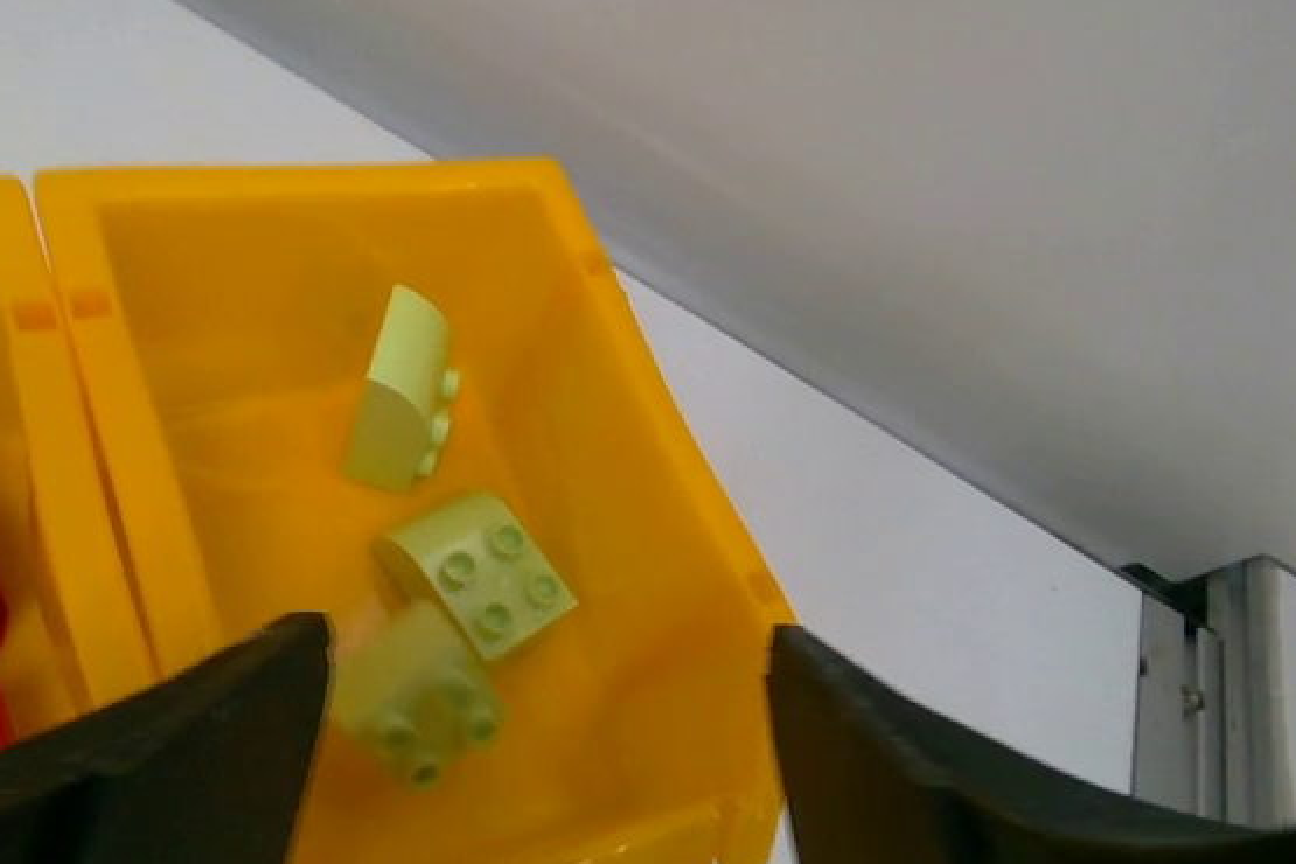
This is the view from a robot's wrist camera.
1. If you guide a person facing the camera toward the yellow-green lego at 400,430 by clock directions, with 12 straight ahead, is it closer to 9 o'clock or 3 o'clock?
3 o'clock
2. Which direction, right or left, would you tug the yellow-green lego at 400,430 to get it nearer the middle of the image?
right
